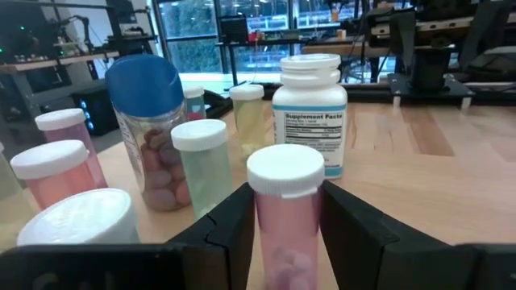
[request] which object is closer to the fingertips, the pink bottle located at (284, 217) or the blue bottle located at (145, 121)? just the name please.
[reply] the pink bottle
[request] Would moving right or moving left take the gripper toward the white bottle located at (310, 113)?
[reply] right
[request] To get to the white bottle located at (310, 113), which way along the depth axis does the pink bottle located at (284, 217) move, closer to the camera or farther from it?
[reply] farther
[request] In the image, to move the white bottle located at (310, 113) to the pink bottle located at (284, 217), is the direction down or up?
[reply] down
